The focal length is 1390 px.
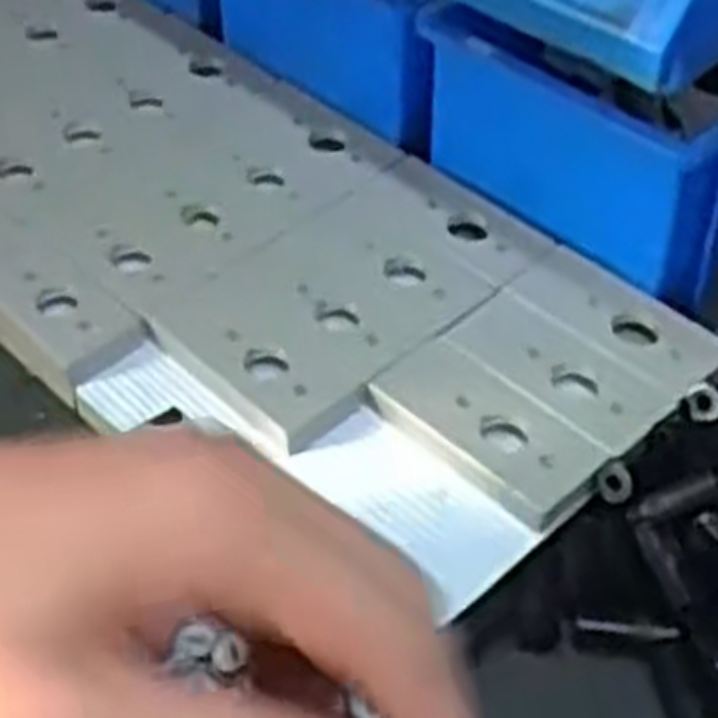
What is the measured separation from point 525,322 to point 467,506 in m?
0.100

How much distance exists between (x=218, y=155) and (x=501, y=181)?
14.3 cm

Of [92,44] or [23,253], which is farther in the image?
[92,44]

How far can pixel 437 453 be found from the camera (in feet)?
1.871

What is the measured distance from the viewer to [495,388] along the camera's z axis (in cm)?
58.6

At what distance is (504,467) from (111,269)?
200mm

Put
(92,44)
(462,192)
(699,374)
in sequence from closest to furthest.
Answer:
(699,374), (462,192), (92,44)

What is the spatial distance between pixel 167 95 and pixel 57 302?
16.1 cm

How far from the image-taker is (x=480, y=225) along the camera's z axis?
0.666m

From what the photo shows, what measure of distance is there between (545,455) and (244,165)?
22.4 cm

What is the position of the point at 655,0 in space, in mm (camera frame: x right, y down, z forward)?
(101, -123, 480)

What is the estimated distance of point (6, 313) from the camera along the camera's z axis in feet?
2.026

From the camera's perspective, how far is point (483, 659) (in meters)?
0.523

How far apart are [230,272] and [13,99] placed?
18.8 cm

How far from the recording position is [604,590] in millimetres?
533

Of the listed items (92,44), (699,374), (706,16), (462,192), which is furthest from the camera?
(92,44)

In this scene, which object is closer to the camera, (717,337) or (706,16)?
(706,16)

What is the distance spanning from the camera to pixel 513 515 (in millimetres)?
552

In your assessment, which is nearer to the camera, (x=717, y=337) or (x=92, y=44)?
(x=717, y=337)

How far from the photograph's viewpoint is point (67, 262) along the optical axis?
2.056 ft

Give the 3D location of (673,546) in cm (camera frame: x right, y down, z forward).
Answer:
(11.5, 6.8, 53.5)

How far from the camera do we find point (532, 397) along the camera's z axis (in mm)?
584

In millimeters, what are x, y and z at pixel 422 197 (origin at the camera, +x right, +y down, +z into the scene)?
(30, -79, 680)
